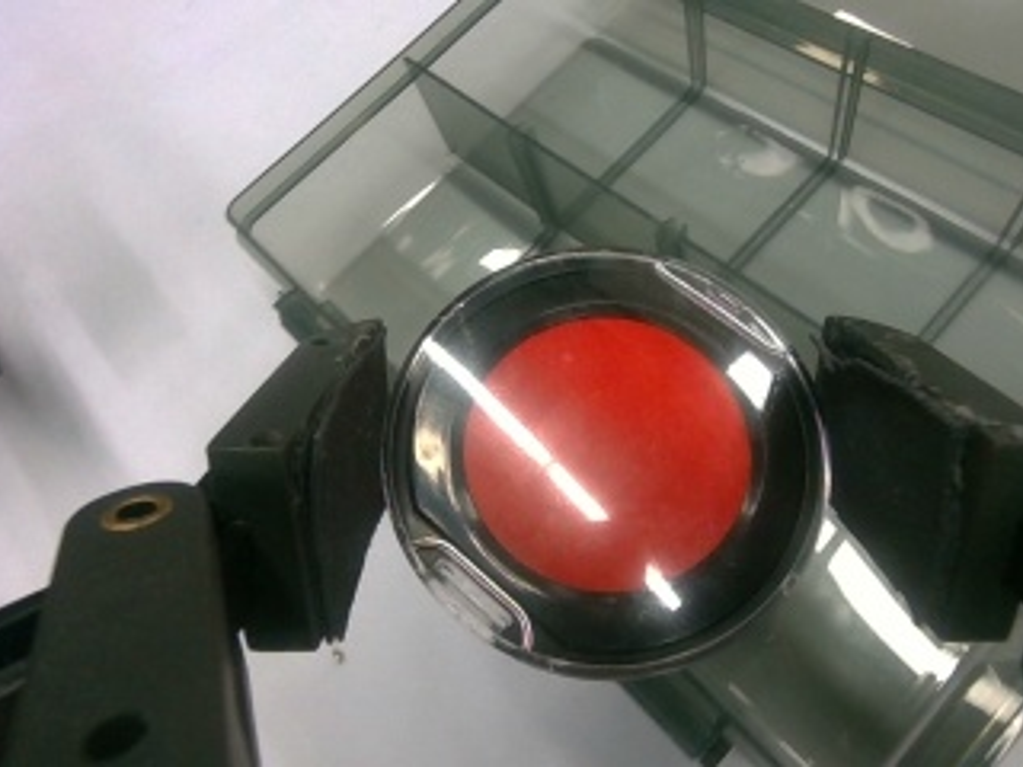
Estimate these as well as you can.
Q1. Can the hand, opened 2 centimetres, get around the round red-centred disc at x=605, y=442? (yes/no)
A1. no

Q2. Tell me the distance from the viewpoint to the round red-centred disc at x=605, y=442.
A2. about 0.085 metres

